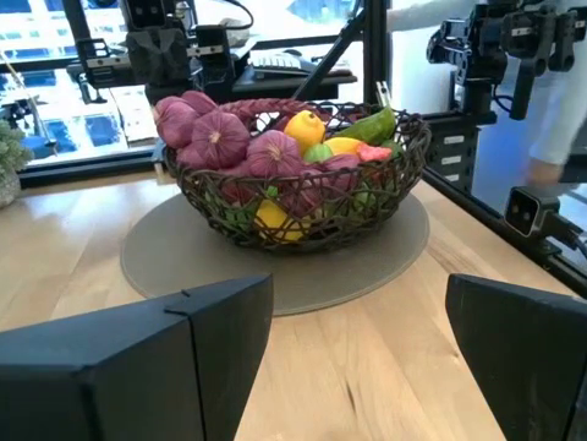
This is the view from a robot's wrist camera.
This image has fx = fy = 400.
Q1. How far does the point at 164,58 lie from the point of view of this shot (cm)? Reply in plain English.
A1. Relative to the camera, the point at 164,58 sits at a depth of 50.7 cm.

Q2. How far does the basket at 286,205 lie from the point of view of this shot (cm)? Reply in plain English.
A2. Relative to the camera, the basket at 286,205 sits at a depth of 37.7 cm.

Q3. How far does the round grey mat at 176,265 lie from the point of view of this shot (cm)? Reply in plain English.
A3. Relative to the camera, the round grey mat at 176,265 sits at a depth of 43.3 cm.

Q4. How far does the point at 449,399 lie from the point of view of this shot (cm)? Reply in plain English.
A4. Relative to the camera, the point at 449,399 sits at a depth of 23.7 cm.

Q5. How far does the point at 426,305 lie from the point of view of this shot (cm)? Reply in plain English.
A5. Relative to the camera, the point at 426,305 sits at a depth of 32.0 cm.

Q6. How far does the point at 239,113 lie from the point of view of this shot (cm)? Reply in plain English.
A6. Relative to the camera, the point at 239,113 sits at a depth of 50.4 cm.

